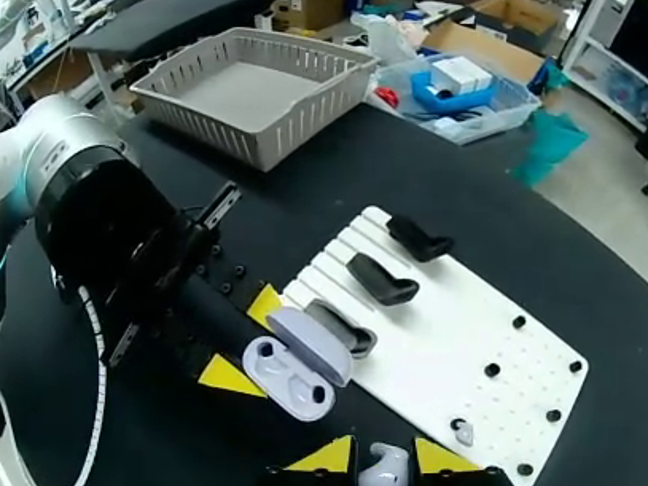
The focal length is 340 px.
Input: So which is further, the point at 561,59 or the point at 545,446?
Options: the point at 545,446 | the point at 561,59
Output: the point at 561,59
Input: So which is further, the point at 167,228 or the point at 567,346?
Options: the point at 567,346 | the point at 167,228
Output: the point at 567,346
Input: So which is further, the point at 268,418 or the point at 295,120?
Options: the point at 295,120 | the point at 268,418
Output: the point at 295,120
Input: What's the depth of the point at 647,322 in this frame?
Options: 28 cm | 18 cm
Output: 28 cm
